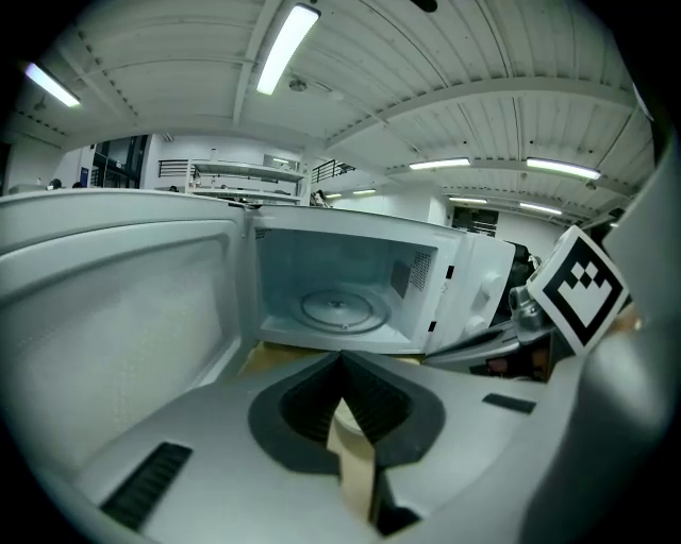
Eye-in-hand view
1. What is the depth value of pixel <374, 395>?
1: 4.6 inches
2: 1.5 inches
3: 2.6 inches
3
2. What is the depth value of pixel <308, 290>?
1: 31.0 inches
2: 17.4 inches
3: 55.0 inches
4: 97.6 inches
2
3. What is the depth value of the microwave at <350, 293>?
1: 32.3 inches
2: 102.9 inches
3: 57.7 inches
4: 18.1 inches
4
